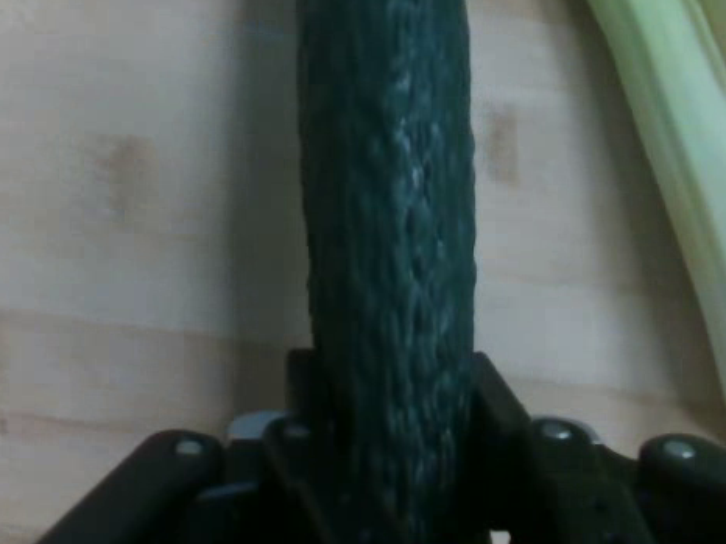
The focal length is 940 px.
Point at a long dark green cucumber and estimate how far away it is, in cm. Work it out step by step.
Pixel: (391, 292)
Edges: (304, 202), (474, 198)
Span in the image = √((474 - 304)² + (202 - 198)²) = 170 px
True span ≈ 2.9 cm
Distance from the camera = focal length · true span / span in the image = 940 · 2.9 / 170 = 16.0 cm
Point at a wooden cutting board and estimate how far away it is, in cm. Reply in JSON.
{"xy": [21, 257], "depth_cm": 23.1}
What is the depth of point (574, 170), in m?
0.25
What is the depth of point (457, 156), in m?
0.16
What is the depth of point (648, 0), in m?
0.24
